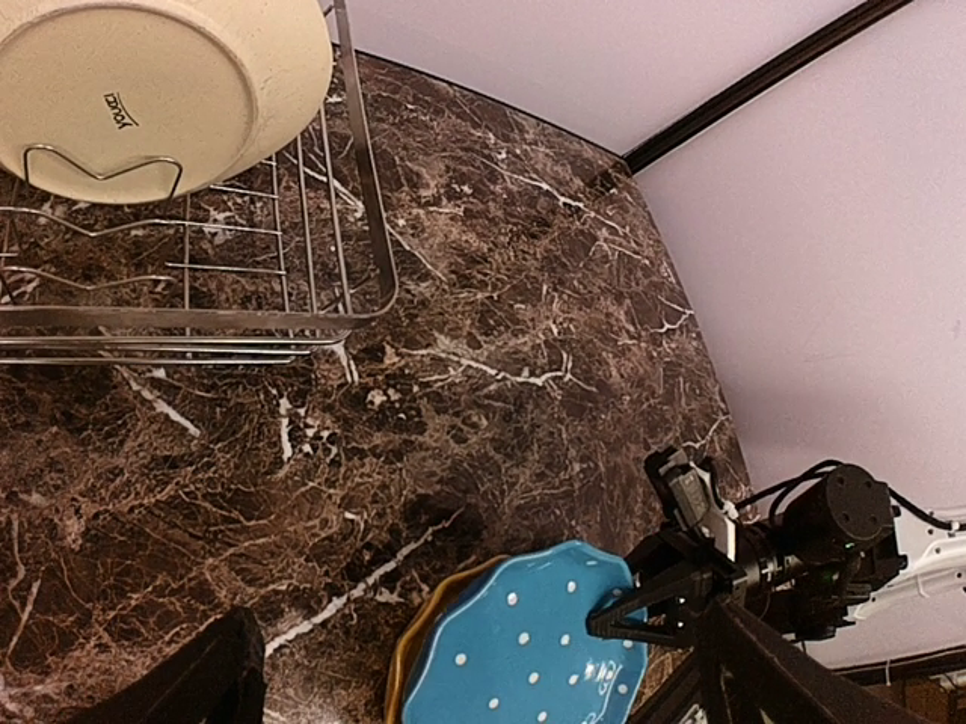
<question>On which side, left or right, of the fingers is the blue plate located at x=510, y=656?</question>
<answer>My answer: right.</answer>
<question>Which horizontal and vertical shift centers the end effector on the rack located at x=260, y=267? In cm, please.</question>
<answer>14.3 cm left and 1.5 cm up.</answer>
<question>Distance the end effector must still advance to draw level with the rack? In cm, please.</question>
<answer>That'd be 25.5 cm.</answer>
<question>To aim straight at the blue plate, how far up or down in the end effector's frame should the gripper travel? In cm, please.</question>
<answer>20.0 cm down.</answer>
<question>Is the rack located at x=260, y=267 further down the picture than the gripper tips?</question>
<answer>No.</answer>
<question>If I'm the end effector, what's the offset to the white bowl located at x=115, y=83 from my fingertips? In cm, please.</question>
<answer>14.7 cm left, 12.8 cm up and 12.3 cm forward from the fingertips.</answer>
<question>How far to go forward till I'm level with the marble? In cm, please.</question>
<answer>The marble: 28.4 cm.</answer>
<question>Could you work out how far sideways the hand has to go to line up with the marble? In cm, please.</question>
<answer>I'd say 0.8 cm right.</answer>
